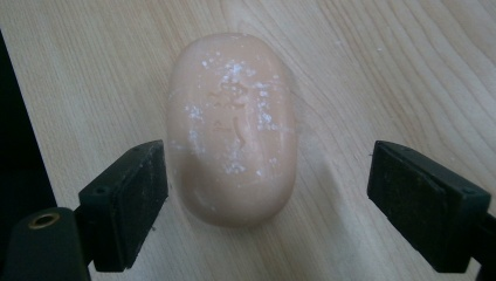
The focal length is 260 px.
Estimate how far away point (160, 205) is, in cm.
10.1
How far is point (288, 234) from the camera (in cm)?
12.1
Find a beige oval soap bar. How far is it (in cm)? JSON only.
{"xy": [232, 137], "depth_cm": 10.4}
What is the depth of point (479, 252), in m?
0.061
